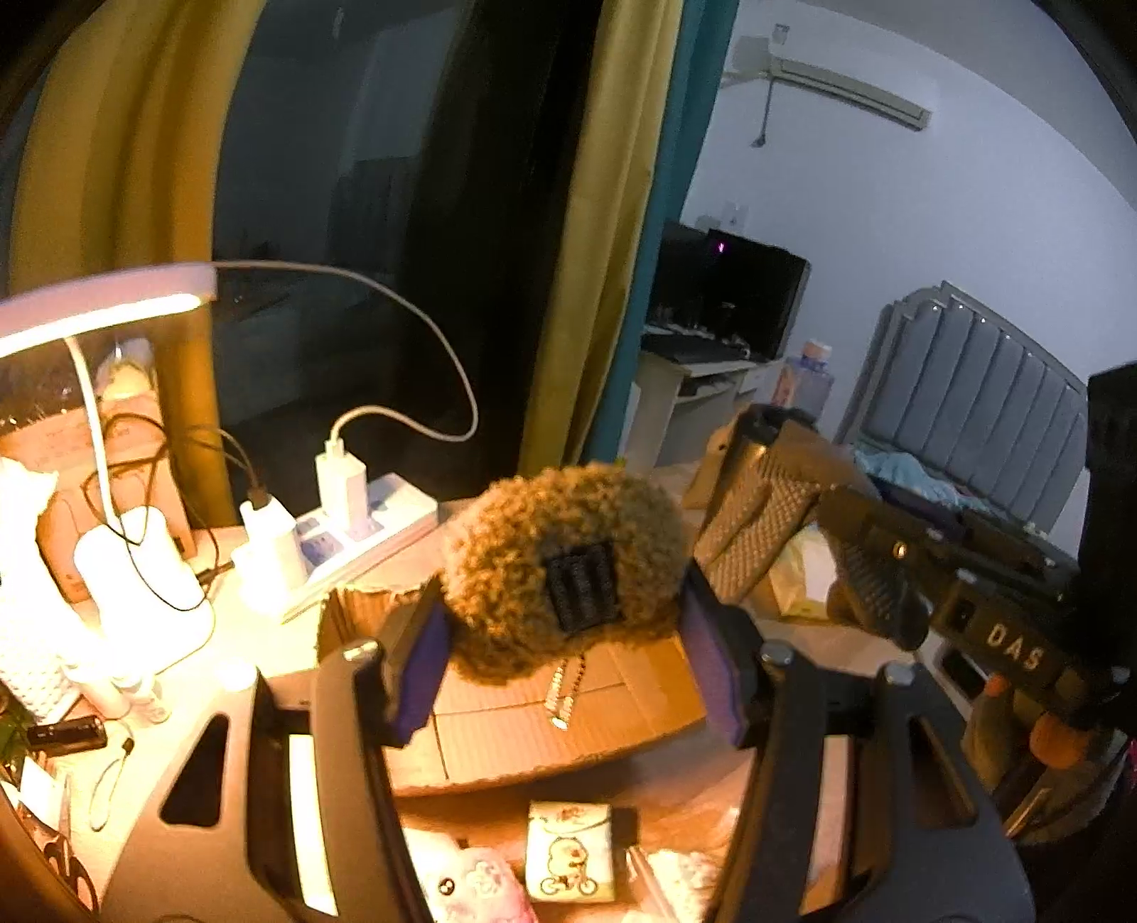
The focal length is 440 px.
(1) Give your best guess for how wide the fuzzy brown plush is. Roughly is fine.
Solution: About 59 millimetres.
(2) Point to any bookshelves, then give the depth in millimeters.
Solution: I can't tell, because I don't see any bookshelves.
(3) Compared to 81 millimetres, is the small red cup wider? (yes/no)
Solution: I can't tell, because I don't see any small red cup.
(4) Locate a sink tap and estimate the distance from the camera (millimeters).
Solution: No sink tap in view, so I can't say.
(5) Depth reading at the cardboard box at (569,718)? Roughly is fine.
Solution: About 257 millimetres.
